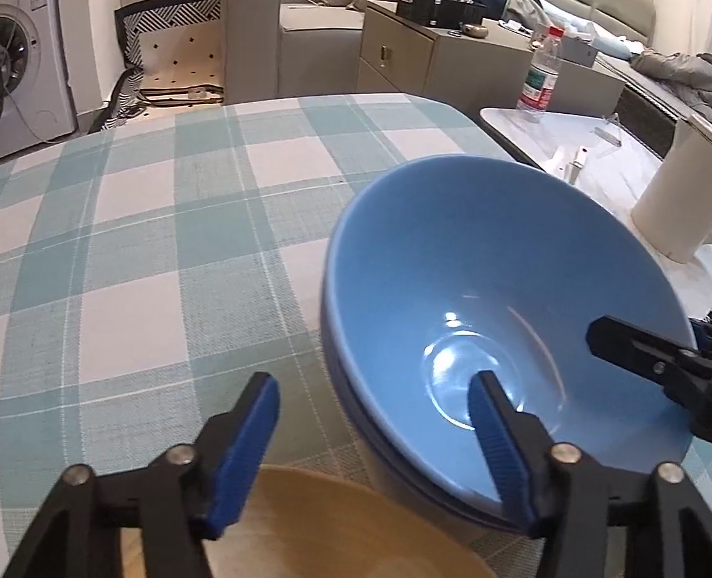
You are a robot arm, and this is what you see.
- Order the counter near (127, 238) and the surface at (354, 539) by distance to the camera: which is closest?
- The surface at (354, 539)
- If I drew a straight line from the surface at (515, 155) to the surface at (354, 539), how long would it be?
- ~26.4 in
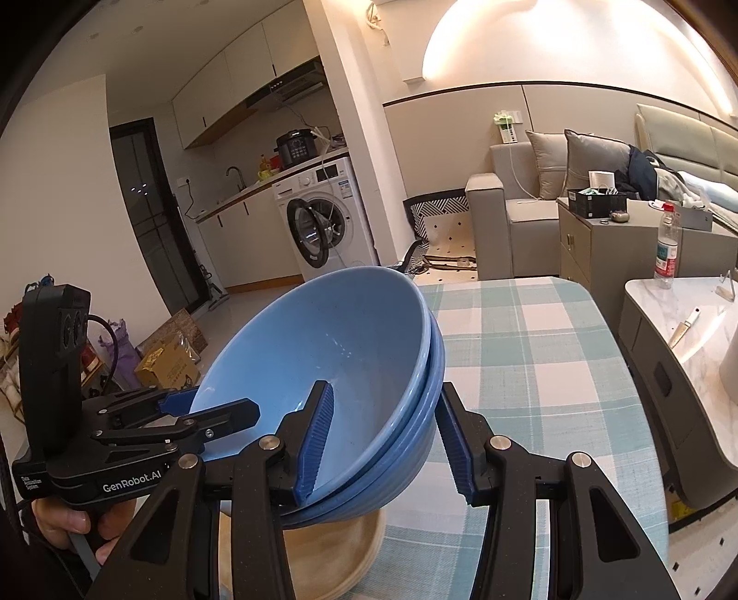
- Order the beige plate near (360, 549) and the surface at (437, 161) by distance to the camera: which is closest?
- The beige plate near (360, 549)
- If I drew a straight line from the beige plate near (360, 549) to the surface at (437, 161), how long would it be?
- ~84.7 in
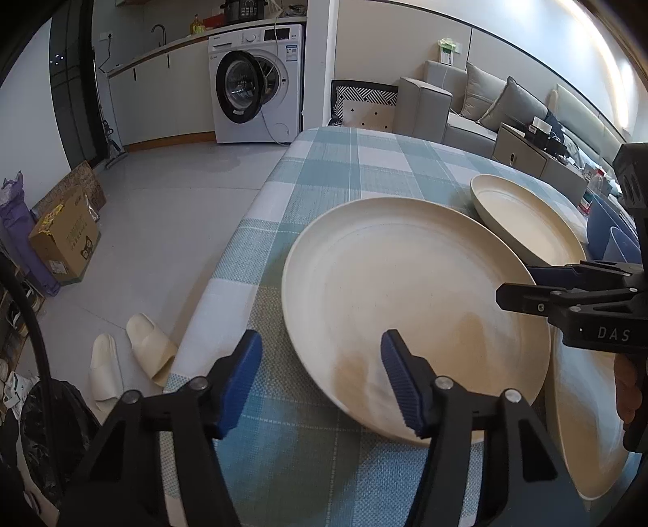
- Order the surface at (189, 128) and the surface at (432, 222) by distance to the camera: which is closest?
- The surface at (432, 222)
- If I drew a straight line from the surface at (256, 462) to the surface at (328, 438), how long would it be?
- ~1.6 in
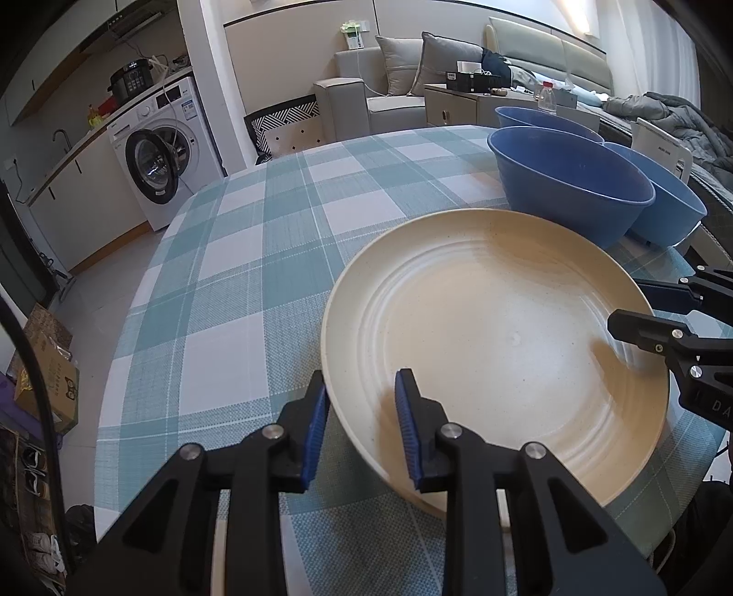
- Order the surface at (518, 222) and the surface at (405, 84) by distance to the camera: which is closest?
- The surface at (518, 222)
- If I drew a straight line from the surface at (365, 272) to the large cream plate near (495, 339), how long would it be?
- ~3.4 in
